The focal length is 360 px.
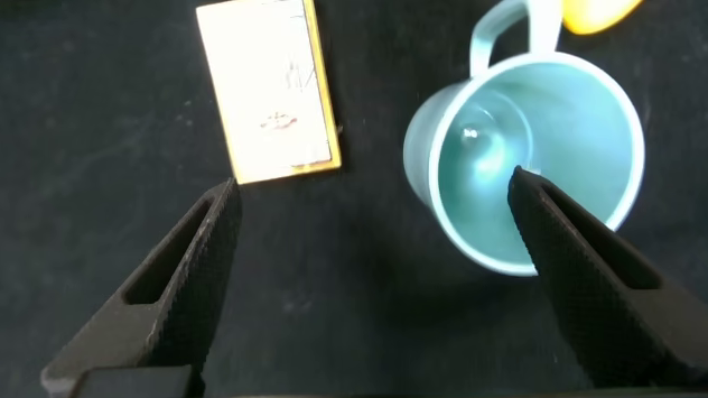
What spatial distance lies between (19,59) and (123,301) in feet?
0.720

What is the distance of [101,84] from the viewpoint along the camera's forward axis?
0.208m

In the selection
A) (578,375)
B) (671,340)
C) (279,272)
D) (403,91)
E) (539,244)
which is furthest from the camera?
(578,375)

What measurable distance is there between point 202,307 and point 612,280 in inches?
3.61

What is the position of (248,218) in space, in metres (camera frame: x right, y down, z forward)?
(-0.066, 0.012, 0.224)

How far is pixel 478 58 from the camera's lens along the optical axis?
200mm

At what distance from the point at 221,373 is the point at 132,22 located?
0.228m

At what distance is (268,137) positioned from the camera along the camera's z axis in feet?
0.622

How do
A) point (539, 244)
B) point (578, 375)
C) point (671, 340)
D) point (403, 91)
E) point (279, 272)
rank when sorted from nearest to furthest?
point (671, 340) → point (539, 244) → point (403, 91) → point (279, 272) → point (578, 375)

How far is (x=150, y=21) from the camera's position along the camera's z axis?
7.86 inches

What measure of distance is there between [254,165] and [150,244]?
0.316ft

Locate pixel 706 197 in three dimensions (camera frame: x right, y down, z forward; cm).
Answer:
(22.1, -0.1, 23.0)

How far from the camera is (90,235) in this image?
22.6cm

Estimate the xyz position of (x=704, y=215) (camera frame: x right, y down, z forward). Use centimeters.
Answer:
(22.2, 1.1, 23.3)

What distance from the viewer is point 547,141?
0.597 ft

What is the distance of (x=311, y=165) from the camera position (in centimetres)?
20.3

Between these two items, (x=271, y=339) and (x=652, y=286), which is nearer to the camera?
(x=652, y=286)

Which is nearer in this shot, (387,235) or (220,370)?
(387,235)

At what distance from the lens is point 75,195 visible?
221mm

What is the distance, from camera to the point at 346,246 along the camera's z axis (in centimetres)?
22.7

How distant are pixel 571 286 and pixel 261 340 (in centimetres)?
20.4

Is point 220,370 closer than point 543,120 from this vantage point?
No

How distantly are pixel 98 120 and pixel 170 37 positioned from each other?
0.067 metres
